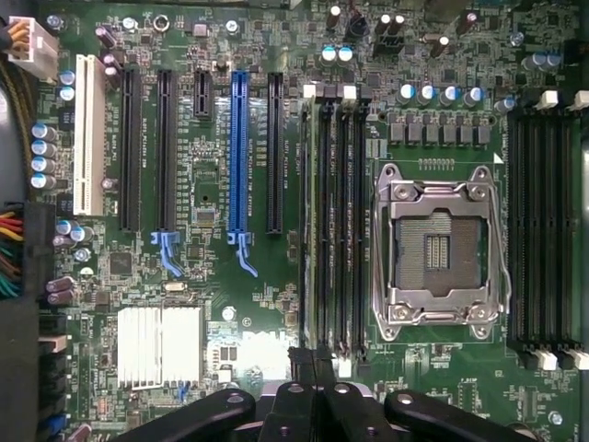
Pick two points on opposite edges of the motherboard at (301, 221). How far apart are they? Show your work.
Real size ≈ 30.7 cm
Edge pixels: (58, 221), (578, 221)
Size in pixels = 578 - 58 = 520 px
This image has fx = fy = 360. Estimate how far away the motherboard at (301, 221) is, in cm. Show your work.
Depth = focal length · real size / size in pixels = 360 · 30.7 / 520 = 21.3 cm
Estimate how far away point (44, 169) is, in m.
0.198
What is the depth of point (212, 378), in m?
0.209
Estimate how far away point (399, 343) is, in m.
0.214
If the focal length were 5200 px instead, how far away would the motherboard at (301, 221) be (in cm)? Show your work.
Depth = focal length · real size / size in pixels = 5200 · 30.7 / 520 = 307.0 cm
